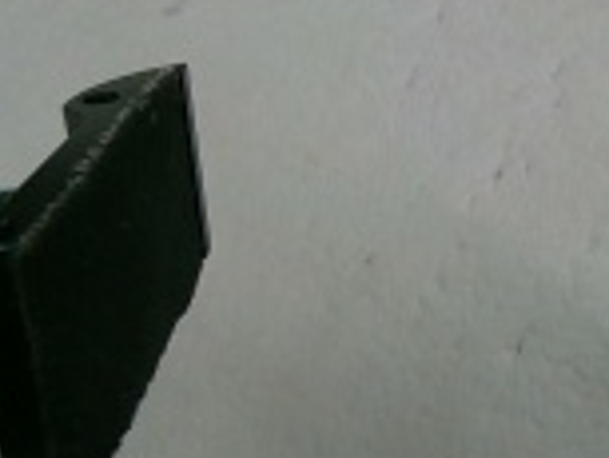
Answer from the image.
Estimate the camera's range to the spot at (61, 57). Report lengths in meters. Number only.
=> 0.182
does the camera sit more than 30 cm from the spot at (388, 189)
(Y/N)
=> N
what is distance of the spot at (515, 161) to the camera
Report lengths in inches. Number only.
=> 6.0
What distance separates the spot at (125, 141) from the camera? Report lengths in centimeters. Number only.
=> 9.1
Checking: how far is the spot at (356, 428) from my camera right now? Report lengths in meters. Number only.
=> 0.130
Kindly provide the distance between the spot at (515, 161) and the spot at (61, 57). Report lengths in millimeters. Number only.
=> 94
